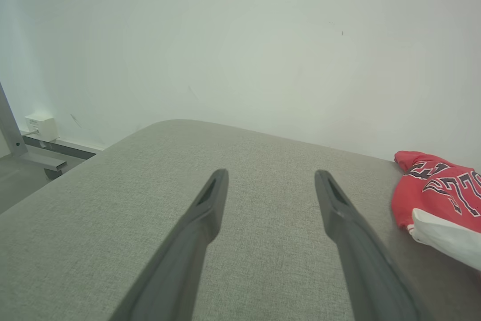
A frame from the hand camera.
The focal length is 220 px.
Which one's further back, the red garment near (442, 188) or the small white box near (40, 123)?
the small white box
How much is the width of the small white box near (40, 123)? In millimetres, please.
103 mm
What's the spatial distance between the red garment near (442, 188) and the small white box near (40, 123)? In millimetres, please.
1150 mm
